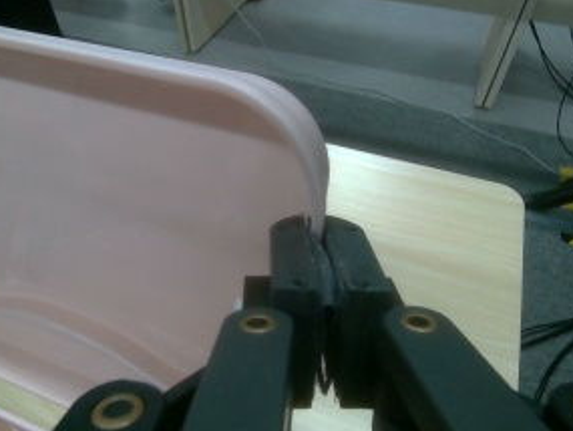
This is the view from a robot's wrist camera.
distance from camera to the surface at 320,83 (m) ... 1.62
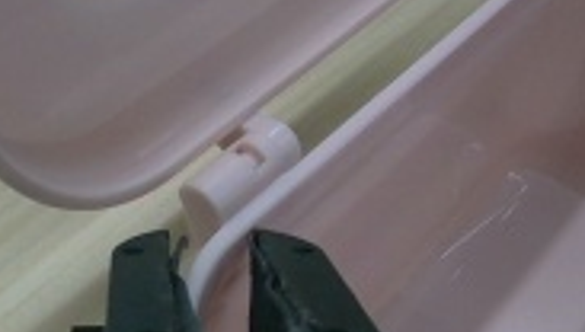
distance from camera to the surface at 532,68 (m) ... 0.21
